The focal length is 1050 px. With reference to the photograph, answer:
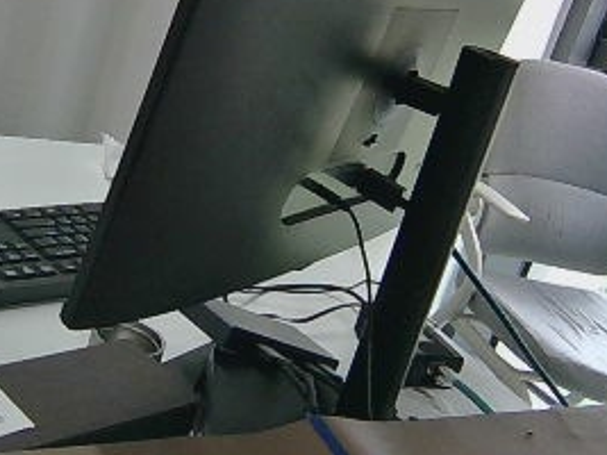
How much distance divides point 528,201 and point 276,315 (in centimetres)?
139.3

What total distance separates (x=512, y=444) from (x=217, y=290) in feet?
0.728

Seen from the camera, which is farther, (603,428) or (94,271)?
(603,428)

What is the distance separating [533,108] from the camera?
7.365 ft

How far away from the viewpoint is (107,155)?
48.69 inches

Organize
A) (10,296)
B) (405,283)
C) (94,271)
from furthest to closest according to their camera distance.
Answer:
1. (10,296)
2. (405,283)
3. (94,271)

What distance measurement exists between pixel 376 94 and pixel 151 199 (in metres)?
0.227

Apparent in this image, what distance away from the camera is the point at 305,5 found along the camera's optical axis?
61.4 cm

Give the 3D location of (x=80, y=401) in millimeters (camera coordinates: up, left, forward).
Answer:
(-111, 142, 671)

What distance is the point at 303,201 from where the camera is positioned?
75.5 centimetres

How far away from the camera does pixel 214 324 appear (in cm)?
83.5

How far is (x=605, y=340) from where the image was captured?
6.978ft

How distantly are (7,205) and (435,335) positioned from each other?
1.448ft

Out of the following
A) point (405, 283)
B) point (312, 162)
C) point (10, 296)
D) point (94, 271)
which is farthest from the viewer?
point (10, 296)

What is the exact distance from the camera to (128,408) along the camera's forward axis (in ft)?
2.242

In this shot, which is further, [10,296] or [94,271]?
[10,296]

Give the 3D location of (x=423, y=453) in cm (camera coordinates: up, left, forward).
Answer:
(-14.0, -7.3, 68.9)

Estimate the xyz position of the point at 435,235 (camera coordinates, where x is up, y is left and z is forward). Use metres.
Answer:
(-0.005, -0.092, 0.768)

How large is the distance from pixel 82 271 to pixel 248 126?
13.4 cm

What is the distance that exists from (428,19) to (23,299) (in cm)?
40.9

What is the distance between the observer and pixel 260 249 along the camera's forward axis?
2.438 ft

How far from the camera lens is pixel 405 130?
847 mm

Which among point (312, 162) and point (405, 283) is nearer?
point (312, 162)
